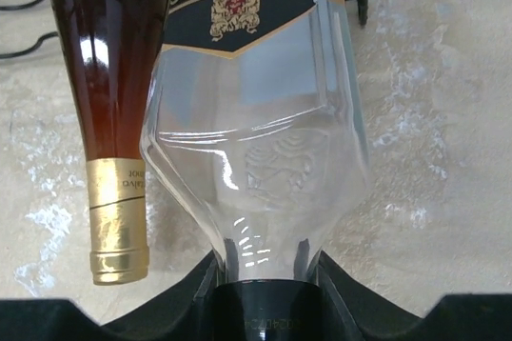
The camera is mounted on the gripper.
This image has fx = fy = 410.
Does the gold cap at x=120, y=250 measure under 2 inches across? Reply YES or NO. YES
To sit in the horizontal centre of the image, should the gold cap at x=120, y=250 move right or left? right
